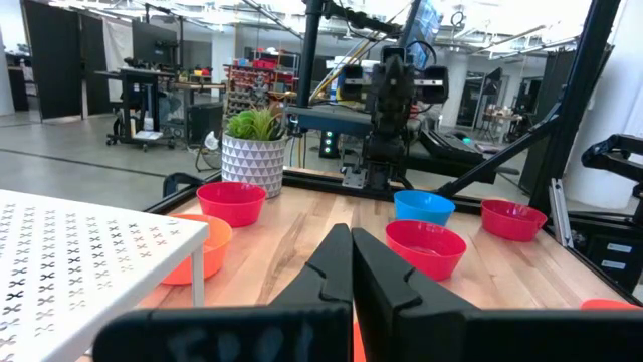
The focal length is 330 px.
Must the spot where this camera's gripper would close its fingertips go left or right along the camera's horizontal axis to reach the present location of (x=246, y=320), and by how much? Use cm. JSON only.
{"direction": "left", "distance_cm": 1.9}

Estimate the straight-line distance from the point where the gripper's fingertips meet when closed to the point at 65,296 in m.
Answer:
0.151

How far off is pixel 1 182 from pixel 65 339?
3.102 meters

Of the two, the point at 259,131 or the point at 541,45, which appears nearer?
the point at 259,131

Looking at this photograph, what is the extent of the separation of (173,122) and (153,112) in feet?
0.798

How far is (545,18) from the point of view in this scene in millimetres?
4078

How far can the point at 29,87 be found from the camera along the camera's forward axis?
4181mm

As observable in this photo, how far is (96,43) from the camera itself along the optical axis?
408.5 centimetres

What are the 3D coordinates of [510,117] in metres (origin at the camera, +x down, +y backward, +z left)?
(-0.846, -4.091, -2.361)

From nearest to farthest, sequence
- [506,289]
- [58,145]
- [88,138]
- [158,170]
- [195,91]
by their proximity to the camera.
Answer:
[506,289] < [158,170] < [58,145] < [88,138] < [195,91]

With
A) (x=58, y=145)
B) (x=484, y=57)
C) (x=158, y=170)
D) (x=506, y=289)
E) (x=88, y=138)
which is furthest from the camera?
(x=484, y=57)

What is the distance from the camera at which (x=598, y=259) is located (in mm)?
896

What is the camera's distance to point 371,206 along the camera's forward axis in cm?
79.7

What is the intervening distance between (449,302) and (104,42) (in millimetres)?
5324

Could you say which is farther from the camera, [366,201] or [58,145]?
[58,145]

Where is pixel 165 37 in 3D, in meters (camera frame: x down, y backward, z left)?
(-1.926, -4.251, 2.095)

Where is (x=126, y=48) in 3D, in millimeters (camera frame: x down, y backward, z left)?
(-1748, -4169, 2565)

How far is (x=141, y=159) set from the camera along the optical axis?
3.086 m

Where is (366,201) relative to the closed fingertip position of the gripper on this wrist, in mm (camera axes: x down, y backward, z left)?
(25, -715, -96)

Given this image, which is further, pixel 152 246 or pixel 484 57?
pixel 484 57

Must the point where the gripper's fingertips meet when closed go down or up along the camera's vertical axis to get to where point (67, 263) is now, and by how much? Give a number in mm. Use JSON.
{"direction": "down", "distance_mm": 26}

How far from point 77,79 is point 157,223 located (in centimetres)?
489.9

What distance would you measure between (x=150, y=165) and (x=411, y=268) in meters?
3.291

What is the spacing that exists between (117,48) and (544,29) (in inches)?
217.30

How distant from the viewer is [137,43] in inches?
156.41

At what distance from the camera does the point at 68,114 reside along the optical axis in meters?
3.958

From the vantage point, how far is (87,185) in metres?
2.417
